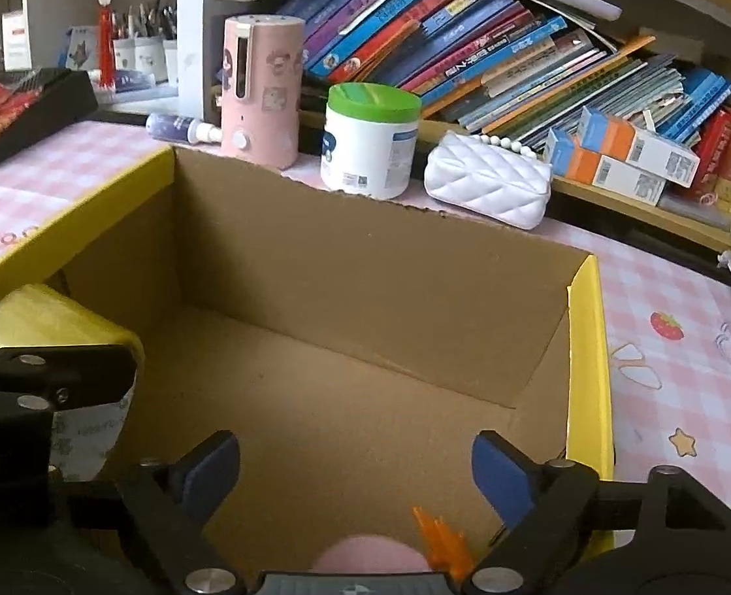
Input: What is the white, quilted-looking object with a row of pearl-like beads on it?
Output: A small handbag
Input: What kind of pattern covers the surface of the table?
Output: Pink and white checks
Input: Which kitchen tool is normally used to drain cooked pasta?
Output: A colander
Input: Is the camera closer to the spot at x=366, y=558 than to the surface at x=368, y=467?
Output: Yes
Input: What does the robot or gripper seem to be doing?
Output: Reaching into a box to handle objects
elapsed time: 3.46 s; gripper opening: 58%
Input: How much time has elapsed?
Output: 3.46 s
